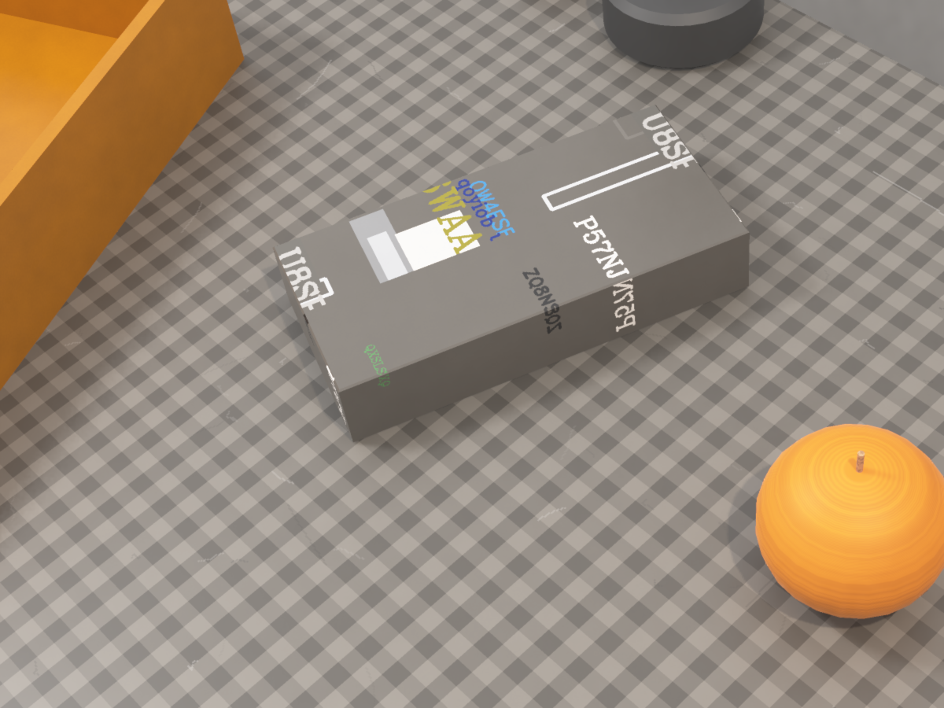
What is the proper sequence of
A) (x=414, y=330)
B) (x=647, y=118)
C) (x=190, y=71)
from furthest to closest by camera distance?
(x=190, y=71) → (x=647, y=118) → (x=414, y=330)

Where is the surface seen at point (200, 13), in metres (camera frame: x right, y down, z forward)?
(-0.136, -0.170, 0.825)

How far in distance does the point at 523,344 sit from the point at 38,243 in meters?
0.23

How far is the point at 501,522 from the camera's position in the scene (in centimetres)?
67.2

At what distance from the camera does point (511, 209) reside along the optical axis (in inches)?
28.77

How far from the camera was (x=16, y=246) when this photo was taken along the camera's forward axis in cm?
73.4

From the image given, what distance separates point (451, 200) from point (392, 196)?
2.59 inches

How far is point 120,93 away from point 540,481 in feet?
0.92

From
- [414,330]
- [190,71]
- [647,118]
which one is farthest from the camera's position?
[190,71]

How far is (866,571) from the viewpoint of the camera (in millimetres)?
581

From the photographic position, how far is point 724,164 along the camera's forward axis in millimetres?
784

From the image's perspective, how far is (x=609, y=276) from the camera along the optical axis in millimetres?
699

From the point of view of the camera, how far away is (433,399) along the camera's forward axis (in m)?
0.70

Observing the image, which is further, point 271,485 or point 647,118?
point 647,118

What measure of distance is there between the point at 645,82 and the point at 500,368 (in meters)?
0.20

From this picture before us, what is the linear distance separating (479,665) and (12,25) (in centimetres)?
48.4

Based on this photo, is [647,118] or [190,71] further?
[190,71]

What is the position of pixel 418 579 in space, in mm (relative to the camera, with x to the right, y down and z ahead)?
(-22, 90, 660)

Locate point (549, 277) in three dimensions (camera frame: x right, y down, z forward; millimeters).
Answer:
(33, -33, 703)

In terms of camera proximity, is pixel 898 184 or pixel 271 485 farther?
pixel 898 184

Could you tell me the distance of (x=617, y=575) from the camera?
2.132ft

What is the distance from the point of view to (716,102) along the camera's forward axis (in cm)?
81.1

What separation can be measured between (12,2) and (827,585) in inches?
22.36
